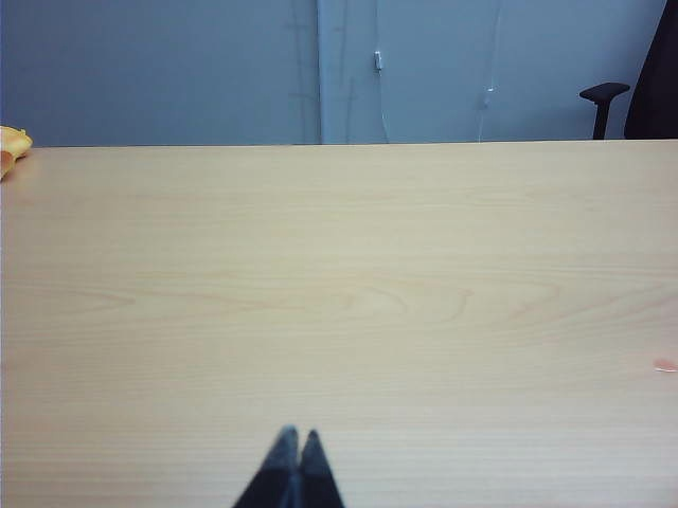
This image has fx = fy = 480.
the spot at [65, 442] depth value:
27.3 cm
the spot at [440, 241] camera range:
46.3 cm
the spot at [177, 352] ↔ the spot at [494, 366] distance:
21.6 cm
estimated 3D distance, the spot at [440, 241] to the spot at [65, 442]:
33.5 cm
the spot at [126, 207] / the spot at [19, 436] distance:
31.6 cm
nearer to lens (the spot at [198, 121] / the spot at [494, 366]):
The spot at [494, 366]
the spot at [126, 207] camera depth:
54.5 cm
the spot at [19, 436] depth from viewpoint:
27.8 cm
